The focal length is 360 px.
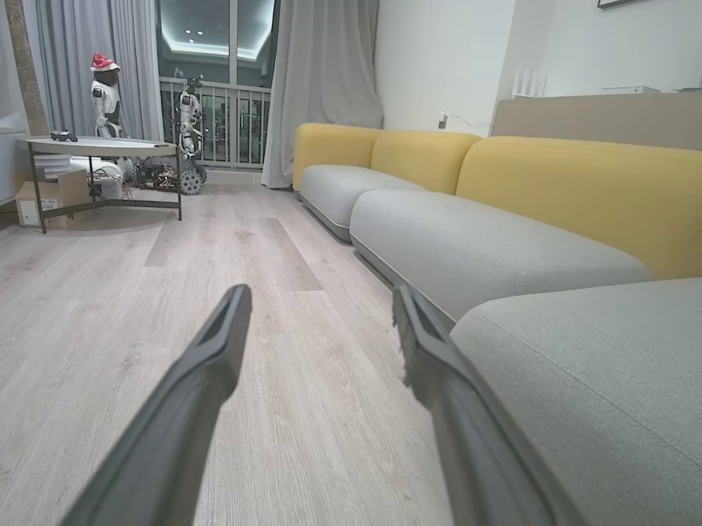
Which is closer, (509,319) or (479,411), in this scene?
(479,411)

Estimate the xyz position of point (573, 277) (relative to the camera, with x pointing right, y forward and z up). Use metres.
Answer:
(0.584, 0.965, -0.037)

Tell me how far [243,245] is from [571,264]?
1500 mm

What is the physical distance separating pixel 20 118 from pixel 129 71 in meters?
1.118

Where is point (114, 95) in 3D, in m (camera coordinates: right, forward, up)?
(-1.929, 2.729, 1.371)

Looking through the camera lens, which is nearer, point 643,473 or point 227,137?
point 643,473

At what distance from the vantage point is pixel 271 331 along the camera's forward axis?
114.9 cm

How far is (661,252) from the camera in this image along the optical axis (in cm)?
111.6

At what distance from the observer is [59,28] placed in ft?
8.325

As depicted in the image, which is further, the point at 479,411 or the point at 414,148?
the point at 414,148

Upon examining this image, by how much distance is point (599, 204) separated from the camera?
1.301 metres

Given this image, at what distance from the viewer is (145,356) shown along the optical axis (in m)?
0.964

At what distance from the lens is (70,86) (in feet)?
8.831

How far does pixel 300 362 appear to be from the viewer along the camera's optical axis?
1012 millimetres

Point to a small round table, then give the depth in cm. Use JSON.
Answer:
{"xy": [99, 146], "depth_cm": 173.7}

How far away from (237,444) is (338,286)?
866 millimetres

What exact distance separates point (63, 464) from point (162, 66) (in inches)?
149.24

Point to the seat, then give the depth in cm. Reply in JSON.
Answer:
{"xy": [632, 379], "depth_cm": 47.9}

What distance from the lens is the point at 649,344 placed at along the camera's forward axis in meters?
0.549
